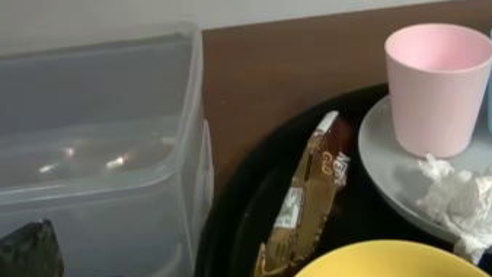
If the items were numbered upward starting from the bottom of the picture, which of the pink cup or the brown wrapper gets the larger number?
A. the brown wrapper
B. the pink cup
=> B. the pink cup
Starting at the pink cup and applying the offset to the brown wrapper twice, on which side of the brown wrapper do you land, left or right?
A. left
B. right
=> A. left
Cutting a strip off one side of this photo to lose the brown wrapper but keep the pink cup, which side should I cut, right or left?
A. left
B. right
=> A. left
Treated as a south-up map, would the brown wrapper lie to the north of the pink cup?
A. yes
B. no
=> A. yes
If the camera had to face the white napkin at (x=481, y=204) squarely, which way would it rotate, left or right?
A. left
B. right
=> B. right
